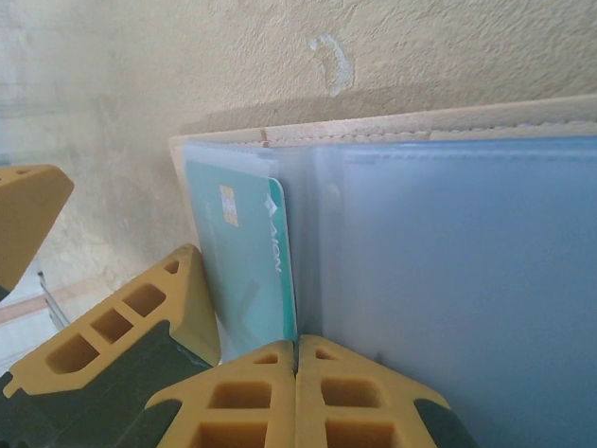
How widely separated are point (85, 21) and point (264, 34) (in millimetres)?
135

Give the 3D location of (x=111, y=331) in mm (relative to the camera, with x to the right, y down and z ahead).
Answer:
(-54, 31, 108)

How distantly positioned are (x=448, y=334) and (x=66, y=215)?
339mm

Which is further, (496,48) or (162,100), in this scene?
(162,100)

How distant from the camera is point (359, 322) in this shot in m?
0.09

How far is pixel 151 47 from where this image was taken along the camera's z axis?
0.14 metres

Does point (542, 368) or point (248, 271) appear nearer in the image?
point (542, 368)

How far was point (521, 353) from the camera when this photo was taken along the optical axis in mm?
65

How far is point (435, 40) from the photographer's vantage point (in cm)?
6.5

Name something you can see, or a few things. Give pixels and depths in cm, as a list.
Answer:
- teal credit card (246, 271): 10.7 cm

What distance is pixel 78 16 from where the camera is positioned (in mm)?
182

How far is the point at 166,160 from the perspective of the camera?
152 millimetres

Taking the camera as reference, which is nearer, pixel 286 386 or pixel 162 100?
pixel 286 386

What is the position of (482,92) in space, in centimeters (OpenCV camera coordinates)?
(3.1, -2.2, 6.2)

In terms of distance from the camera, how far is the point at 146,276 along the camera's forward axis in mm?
119

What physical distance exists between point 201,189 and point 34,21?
22.3 centimetres

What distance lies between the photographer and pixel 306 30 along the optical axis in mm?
85
